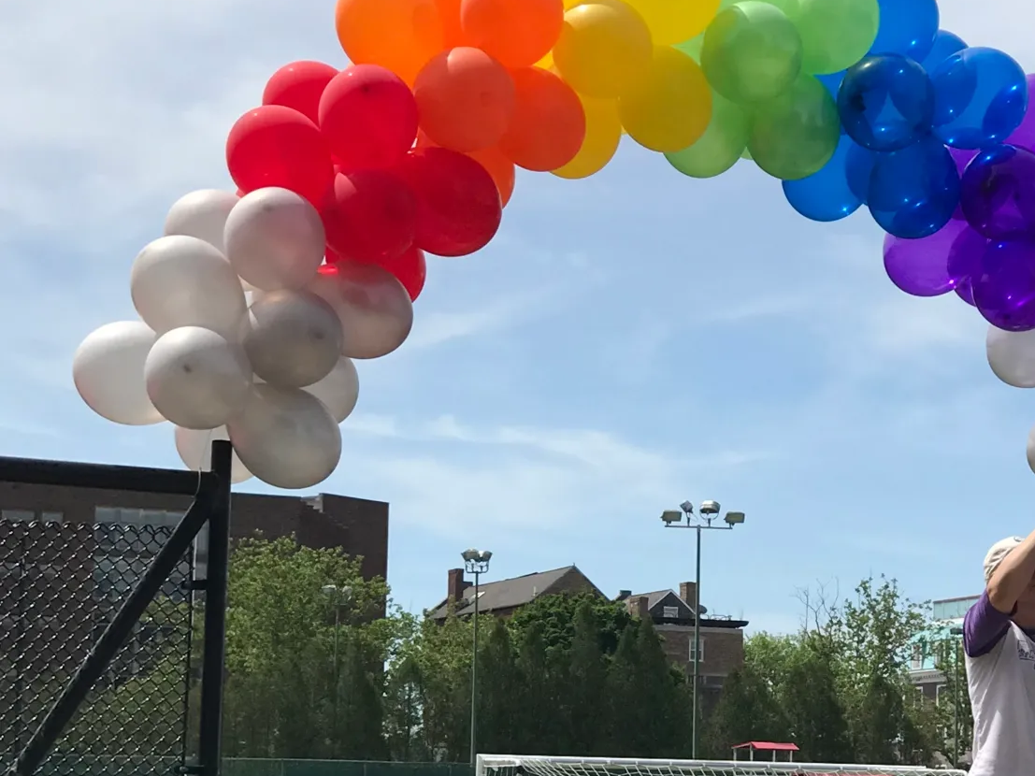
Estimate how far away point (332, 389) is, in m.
6.004
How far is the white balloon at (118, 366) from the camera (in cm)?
557.0
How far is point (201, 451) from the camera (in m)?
5.871
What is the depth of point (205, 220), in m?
5.688
